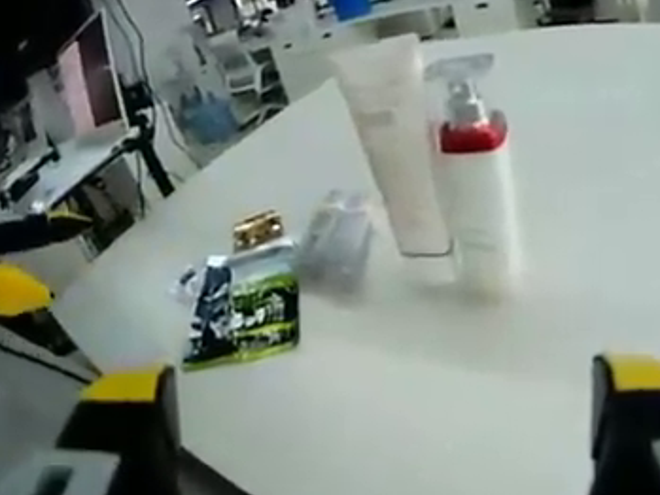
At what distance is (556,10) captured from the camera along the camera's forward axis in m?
2.401

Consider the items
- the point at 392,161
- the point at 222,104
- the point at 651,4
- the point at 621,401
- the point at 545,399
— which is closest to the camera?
the point at 621,401

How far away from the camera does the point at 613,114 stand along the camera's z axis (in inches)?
15.62

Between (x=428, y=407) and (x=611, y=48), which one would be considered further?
(x=611, y=48)

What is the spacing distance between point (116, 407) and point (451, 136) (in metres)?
0.204

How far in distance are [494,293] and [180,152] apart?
227.2 cm

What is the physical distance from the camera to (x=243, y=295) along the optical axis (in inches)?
14.84

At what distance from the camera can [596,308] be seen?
0.726 ft

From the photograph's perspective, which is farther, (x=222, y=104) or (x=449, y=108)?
(x=222, y=104)

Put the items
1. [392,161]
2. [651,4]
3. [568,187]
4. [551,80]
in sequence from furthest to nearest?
[651,4] > [551,80] > [568,187] > [392,161]

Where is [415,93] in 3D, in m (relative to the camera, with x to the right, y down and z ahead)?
(0.048, -0.089, 0.214)

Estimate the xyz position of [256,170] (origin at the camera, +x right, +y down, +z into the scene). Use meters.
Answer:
(-0.125, -0.125, 0.648)

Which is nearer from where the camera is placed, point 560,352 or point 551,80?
point 560,352

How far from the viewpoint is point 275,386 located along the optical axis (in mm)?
280

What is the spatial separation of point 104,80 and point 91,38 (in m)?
0.097

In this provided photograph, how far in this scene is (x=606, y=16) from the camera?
2.176 m

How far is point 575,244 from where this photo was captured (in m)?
0.272

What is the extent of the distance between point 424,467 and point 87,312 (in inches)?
18.34

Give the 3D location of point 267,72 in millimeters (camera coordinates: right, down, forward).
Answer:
(-598, -1550, 3306)

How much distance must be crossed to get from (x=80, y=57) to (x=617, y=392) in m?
0.937

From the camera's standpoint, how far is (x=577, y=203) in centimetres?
30.6

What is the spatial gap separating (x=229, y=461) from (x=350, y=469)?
0.086m

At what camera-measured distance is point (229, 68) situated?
3.406 m
